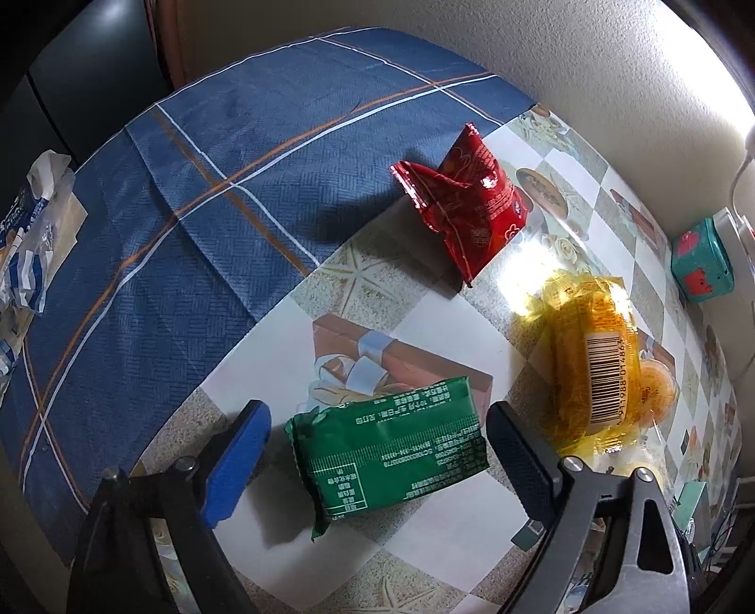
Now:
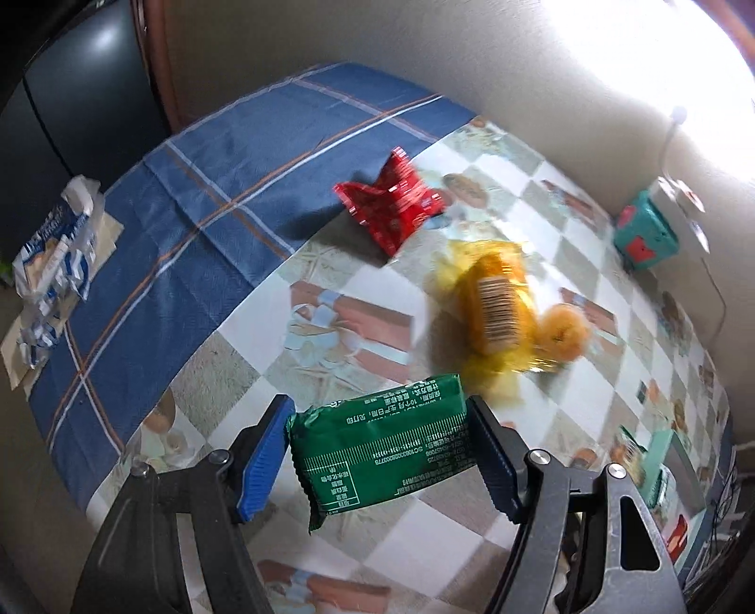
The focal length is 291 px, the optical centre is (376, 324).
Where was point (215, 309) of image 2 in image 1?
[197, 352]
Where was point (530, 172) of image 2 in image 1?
[599, 178]
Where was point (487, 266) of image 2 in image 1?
[596, 314]
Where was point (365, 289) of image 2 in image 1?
[428, 332]
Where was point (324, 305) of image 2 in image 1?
[367, 357]
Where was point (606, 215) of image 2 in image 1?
[664, 237]
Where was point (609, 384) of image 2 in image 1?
[663, 438]
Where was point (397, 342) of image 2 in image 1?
hidden
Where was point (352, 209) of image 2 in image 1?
[418, 205]
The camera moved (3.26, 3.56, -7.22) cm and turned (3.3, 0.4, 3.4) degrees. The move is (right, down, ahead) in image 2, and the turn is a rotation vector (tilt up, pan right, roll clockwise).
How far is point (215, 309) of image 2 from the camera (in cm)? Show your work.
In image 1: (197, 352)
Lens distortion: too large to triangulate
Depth by eye ≈ 18.8 cm
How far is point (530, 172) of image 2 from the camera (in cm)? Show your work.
In image 1: (599, 178)
Lens distortion: too large to triangulate
Depth by eye ≈ 30.1 cm
